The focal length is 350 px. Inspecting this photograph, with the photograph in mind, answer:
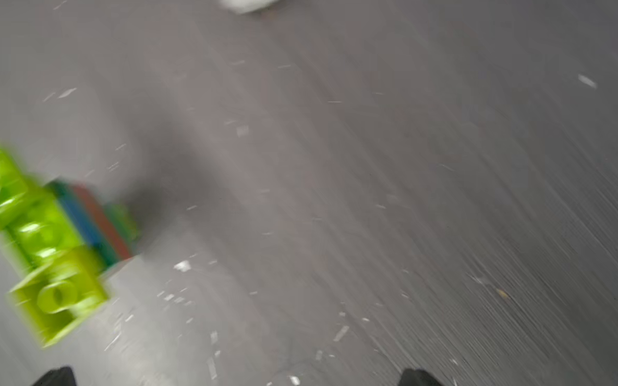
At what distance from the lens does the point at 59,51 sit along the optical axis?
0.289 m

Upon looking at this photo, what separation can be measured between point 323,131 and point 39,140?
263 millimetres

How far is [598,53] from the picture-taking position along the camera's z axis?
40.7cm

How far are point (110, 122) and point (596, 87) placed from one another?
47.3cm

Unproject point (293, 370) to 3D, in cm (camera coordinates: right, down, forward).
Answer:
(-1.6, 14.6, 31.6)

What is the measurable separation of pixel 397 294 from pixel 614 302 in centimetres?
20.5

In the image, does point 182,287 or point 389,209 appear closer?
point 182,287

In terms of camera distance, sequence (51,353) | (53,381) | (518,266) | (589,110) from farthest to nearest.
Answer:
(589,110) → (518,266) → (51,353) → (53,381)

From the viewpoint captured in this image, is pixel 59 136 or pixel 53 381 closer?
pixel 53 381

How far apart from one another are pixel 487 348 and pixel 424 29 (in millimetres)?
284

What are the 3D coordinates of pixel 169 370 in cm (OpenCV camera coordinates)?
(-12.3, 14.6, 29.3)

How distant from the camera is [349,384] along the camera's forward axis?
326 millimetres

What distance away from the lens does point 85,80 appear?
0.961 ft

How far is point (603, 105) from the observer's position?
15.85 inches

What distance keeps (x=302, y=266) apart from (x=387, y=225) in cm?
8.6

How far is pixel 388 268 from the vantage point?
0.342 meters

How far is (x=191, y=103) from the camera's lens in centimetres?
31.2

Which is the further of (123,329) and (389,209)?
(389,209)

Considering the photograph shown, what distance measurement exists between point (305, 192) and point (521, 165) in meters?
0.210

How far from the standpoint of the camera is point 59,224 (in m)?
0.176

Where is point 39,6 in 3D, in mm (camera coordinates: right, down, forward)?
(-255, -166, 288)

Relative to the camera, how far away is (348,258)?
1.096 feet

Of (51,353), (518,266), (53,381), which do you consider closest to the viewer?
(53,381)
